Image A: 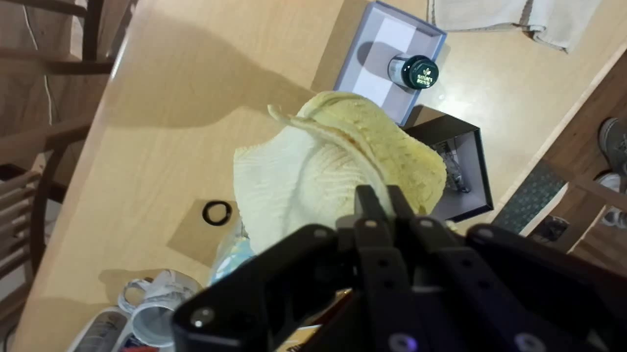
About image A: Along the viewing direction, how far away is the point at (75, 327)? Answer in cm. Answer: around 73.4 centimetres
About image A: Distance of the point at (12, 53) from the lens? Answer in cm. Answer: around 58.9 centimetres
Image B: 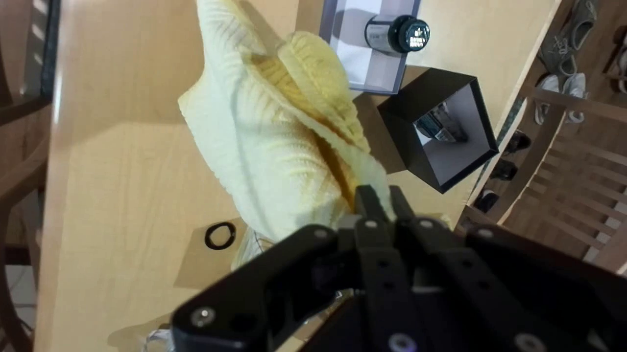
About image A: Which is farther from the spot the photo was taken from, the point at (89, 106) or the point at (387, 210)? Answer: the point at (89, 106)
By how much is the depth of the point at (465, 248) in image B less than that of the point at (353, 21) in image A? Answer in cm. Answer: 46.9 centimetres
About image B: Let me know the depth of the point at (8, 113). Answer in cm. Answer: around 63.6 centimetres
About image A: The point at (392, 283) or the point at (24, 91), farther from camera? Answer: the point at (24, 91)
